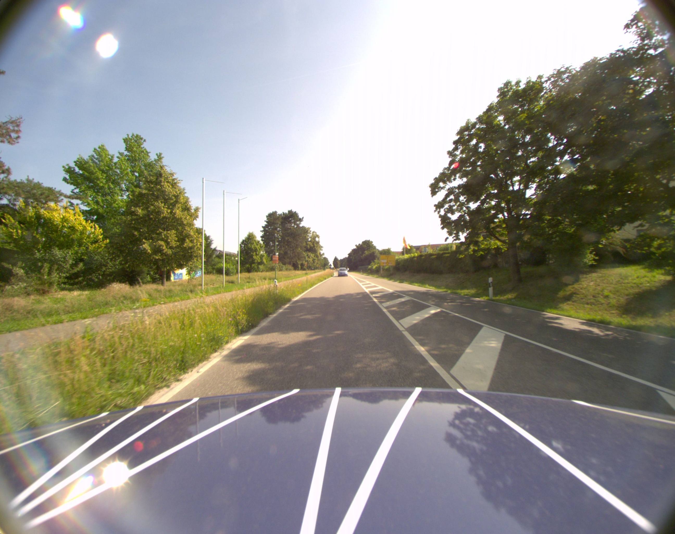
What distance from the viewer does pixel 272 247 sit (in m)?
70.6

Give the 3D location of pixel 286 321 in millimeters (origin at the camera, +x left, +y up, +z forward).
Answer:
(1748, -1699, 7862)

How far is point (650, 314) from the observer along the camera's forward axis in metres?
6.94

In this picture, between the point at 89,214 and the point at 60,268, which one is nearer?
the point at 60,268

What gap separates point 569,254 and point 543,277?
160cm

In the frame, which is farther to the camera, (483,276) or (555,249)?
(483,276)

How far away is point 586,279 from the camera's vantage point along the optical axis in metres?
10.8

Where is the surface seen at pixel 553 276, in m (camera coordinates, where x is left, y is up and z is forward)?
(-11.00, -0.37, 12.13)

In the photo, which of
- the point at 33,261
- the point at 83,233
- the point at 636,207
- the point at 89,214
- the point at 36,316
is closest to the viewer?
the point at 636,207

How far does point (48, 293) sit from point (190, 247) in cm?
664

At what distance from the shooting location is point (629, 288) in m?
8.83

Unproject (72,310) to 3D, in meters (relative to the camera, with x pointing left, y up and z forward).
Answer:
(9.14, -1.41, 8.13)

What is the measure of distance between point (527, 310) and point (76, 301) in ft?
61.3

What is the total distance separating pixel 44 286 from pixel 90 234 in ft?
30.4

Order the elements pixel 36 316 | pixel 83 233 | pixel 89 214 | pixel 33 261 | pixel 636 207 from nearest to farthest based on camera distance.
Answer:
pixel 636 207 → pixel 36 316 → pixel 33 261 → pixel 83 233 → pixel 89 214

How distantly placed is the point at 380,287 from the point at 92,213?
3297cm

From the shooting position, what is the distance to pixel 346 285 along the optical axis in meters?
22.6

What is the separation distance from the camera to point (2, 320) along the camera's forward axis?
6.74 metres

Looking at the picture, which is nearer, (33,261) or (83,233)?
(33,261)

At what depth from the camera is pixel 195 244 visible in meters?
16.8

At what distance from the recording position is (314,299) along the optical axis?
12.8m

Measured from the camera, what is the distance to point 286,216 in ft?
245

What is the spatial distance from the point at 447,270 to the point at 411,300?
513 inches
